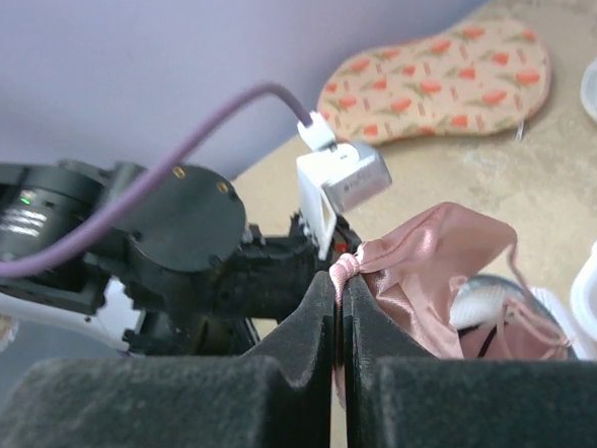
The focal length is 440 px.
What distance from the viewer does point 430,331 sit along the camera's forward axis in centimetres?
16.0

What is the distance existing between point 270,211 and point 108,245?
1.408 feet

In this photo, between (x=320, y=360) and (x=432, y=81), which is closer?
(x=320, y=360)

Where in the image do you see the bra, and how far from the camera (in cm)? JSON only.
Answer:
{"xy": [434, 264], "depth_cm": 16.7}

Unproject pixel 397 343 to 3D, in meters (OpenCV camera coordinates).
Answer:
(0.020, 0.023, 0.084)

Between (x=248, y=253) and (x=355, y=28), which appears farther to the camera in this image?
(x=355, y=28)

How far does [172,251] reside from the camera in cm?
20.5

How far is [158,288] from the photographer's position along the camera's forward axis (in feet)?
0.751

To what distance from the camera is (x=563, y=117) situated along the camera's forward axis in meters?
0.520

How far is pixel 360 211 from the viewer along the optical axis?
58.5 centimetres

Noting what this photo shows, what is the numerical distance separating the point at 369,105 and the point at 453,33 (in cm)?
15.2

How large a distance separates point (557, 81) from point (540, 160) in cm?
12.8

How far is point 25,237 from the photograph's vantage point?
251mm

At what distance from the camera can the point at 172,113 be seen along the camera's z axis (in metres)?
0.646

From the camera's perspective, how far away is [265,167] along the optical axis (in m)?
0.705

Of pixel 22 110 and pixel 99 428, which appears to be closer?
pixel 99 428

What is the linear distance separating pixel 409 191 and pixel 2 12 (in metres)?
0.495

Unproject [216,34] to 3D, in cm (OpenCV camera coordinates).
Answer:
(-10.7, -24.9, 59.5)
